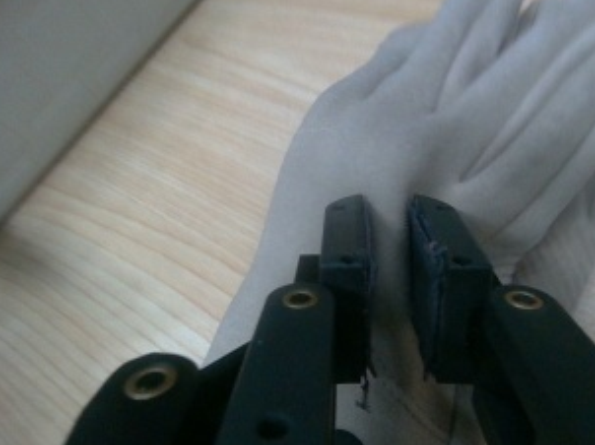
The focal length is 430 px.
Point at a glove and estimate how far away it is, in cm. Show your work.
Position in the image: (481, 119)
Edges: (303, 123), (590, 259)
Apparent size = sqrt((590 - 303)^2 + (259 - 123)^2) = 318 px
Real size: about 8.6 cm
Distance = focal length * real size / apparent size = 430 * 8.6 / 318 = 11.6 cm
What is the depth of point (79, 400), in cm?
15.6
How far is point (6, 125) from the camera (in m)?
0.190
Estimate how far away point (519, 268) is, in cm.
11.3
